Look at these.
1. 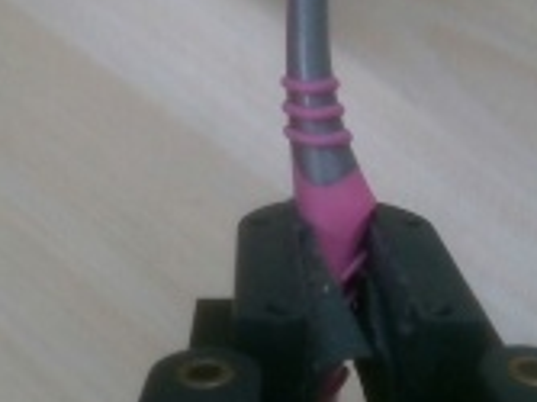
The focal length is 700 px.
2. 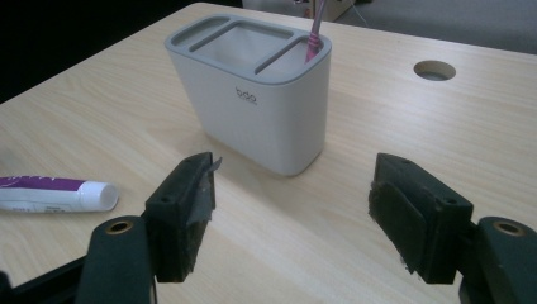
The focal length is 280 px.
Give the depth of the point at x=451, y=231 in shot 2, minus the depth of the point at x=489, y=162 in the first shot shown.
-12.8 cm
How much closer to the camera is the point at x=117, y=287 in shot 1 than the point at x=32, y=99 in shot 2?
23.8 cm
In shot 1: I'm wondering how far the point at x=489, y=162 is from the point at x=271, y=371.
around 13.9 cm
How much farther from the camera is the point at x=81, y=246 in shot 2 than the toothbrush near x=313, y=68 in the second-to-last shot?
16.0 cm
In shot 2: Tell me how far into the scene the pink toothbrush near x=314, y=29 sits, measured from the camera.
around 21.9 cm
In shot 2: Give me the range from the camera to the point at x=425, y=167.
around 25.9 cm
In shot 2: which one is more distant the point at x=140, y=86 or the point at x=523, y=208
the point at x=140, y=86
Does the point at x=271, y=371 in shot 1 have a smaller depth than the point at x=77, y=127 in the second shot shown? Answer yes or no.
yes
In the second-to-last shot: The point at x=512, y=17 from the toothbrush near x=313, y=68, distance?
around 13.9 cm
